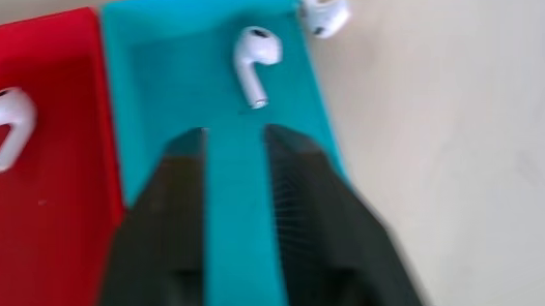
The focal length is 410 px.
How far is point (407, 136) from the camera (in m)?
0.169
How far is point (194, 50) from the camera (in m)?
0.177
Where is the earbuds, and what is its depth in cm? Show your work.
Location: (5, 121)
Edge pixels: (1, 90), (17, 158)
Size in the image = sqrt((17 - 1)^2 + (158 - 90)^2) = 70 px
Real size: about 2.8 cm
Distance = focal length * real size / size in the image = 410 * 2.8 / 70 = 16.4 cm
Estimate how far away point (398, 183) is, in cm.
16.4
